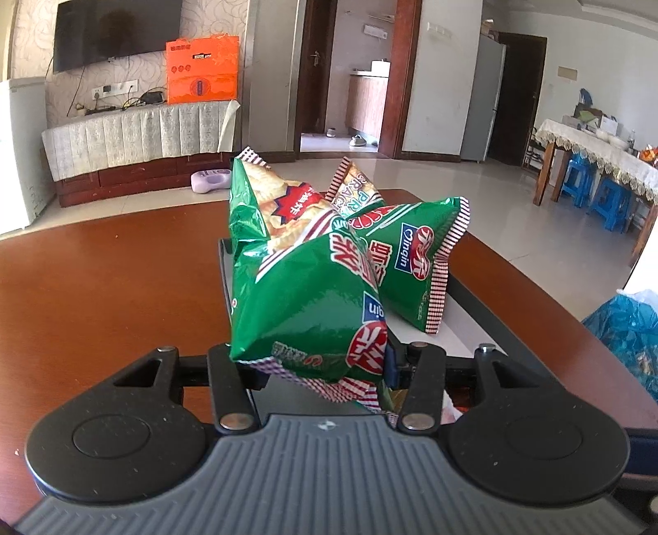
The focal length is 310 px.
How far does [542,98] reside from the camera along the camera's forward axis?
3156 millimetres

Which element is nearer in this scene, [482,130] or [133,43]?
[133,43]

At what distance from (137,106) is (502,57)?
11.859ft

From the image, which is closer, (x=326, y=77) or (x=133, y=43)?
(x=133, y=43)

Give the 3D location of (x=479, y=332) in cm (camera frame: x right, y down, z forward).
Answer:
(11.1, 5.6, 20.5)

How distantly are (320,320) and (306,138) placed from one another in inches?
130.20

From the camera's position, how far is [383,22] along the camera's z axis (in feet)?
9.90

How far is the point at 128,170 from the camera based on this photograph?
147.6cm

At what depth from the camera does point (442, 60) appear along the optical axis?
2.32m

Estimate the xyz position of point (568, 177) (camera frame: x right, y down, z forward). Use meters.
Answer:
(2.823, -0.940, 2.745)

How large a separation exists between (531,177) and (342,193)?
3.95 meters

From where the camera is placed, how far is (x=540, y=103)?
10.577 feet

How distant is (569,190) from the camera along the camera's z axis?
8.691 ft

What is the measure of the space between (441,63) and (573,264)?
2.13 metres

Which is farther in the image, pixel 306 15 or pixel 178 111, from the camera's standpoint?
pixel 306 15

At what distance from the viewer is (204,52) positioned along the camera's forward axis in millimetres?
1277

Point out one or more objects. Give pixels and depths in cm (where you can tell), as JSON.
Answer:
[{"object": "green chip bag", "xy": [304, 288], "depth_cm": 8.8}, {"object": "grey tray", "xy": [473, 305], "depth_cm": 21.0}, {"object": "blue plastic bag", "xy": [625, 329]}, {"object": "brown wooden table", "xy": [103, 280], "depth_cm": 24.3}, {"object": "orange box", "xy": [202, 70], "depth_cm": 134.4}]

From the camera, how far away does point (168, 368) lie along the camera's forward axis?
7.9cm
